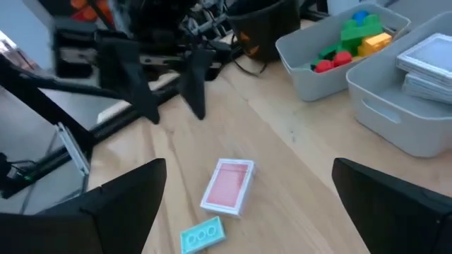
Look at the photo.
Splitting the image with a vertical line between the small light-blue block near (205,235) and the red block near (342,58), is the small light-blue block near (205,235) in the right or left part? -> Left.
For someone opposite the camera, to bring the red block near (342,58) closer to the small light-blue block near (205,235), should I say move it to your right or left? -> Right.
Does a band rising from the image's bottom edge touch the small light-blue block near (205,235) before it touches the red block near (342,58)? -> Yes.
